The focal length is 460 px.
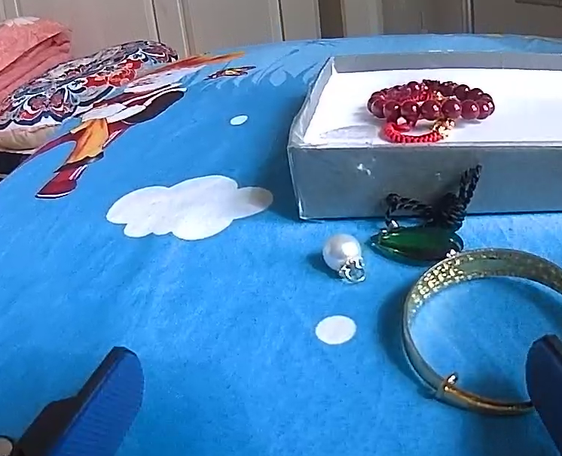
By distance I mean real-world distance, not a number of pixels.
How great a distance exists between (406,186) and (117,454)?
14.0cm

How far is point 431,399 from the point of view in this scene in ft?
0.376

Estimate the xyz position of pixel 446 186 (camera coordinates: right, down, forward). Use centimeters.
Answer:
(6.4, -1.6, 17.3)

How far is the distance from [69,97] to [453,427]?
71.6cm

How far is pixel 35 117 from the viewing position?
649mm

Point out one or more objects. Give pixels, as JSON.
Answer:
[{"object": "gold bangle", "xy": [494, 269]}]

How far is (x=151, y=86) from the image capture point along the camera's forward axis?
1.455 feet

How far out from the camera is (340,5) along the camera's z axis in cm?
83.7

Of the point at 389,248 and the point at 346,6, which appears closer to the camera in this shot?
the point at 389,248

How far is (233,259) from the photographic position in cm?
18.5

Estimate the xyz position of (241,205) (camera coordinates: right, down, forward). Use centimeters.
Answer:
(-1.9, -1.1, 22.1)

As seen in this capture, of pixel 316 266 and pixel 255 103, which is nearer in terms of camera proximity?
pixel 316 266

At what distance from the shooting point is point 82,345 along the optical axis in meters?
0.155

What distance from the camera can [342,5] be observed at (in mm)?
811

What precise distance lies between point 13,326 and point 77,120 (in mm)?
283

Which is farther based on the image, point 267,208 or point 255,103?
point 255,103

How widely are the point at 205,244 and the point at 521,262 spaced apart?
12.6cm

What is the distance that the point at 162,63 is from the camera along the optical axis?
2.443 feet
